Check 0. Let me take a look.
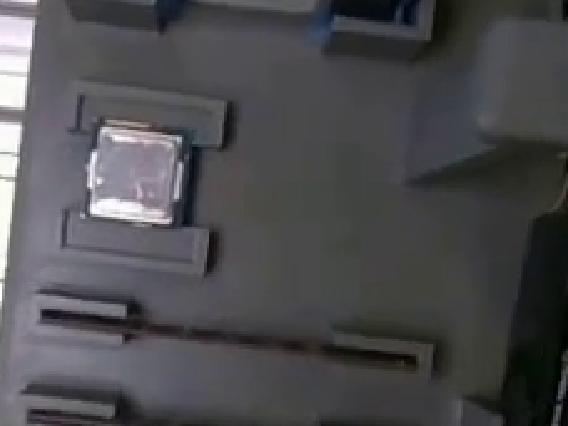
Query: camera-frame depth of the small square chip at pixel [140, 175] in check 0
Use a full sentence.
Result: The z-distance from the camera to the small square chip at pixel [140, 175] in check 0 is 353 mm.
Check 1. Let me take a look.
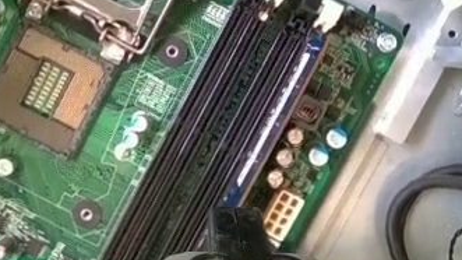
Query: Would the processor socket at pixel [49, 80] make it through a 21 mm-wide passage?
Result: No.
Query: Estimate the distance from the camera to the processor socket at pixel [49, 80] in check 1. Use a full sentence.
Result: Looking through the camera, the processor socket at pixel [49, 80] in check 1 is about 221 mm away.
